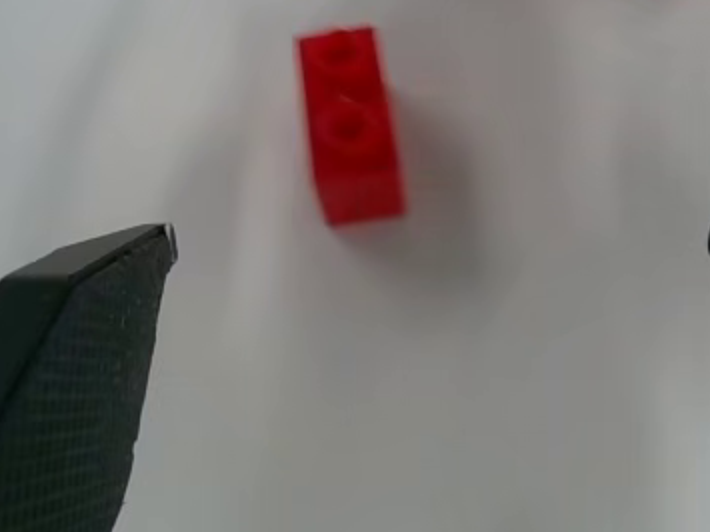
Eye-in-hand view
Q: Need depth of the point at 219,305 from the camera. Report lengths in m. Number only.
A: 0.16
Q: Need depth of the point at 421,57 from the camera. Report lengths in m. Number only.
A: 0.17
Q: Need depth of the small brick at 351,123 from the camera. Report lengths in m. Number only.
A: 0.15
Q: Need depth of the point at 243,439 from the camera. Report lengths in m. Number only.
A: 0.14
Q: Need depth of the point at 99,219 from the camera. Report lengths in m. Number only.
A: 0.17
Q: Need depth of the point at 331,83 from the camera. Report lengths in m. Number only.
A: 0.15
